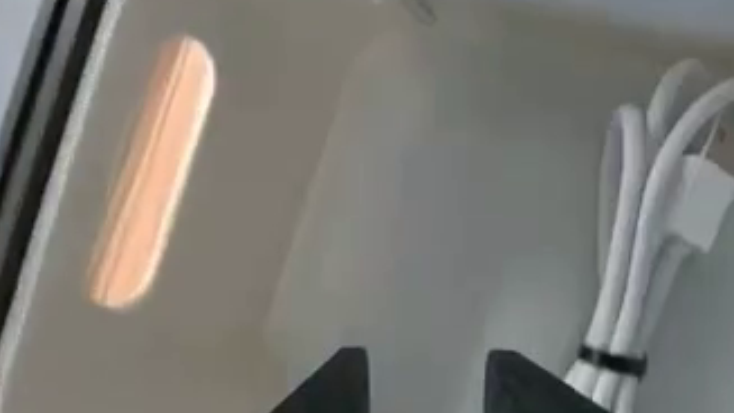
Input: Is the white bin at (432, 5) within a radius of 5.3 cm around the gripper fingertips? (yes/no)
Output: No
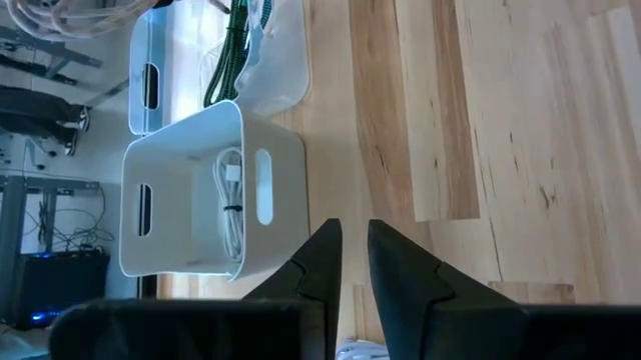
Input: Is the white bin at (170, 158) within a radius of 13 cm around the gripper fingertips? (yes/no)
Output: No
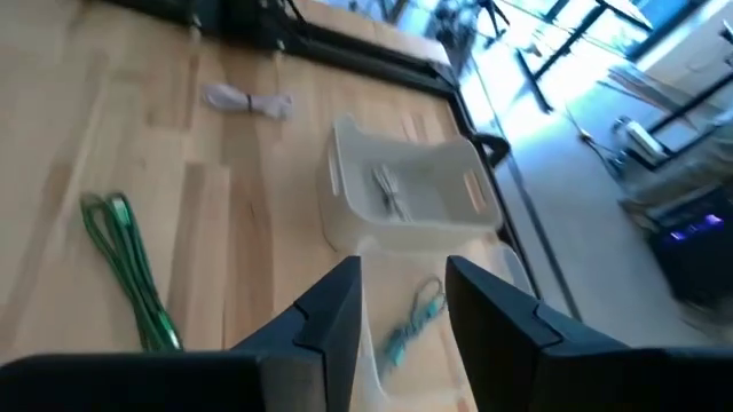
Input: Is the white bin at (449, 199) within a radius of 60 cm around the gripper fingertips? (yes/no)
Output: Yes
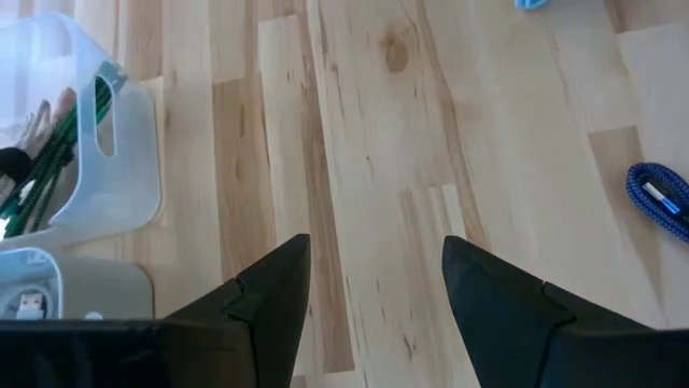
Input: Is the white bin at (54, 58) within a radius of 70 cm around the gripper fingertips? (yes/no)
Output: Yes
